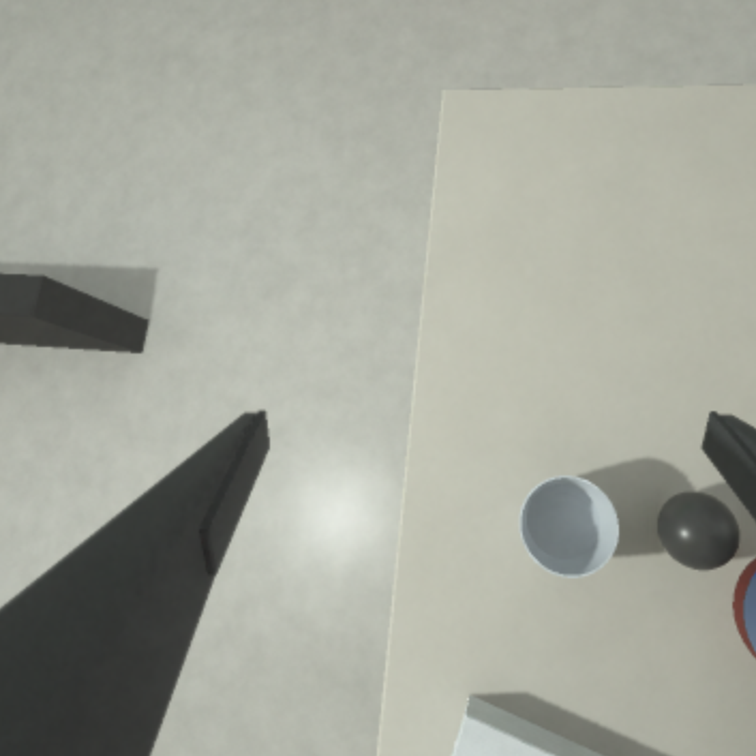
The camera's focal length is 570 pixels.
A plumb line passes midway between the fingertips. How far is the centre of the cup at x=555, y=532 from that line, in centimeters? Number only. 4.6
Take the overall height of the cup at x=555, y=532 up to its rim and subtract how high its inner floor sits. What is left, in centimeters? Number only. 3.3
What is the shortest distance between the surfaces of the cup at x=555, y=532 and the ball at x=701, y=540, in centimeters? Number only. 2.5
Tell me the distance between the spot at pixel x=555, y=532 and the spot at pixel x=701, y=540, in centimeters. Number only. 7.6
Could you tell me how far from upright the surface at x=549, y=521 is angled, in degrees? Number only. 90
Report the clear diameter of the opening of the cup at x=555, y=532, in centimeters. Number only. 4.8
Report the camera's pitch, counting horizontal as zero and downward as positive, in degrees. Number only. 74
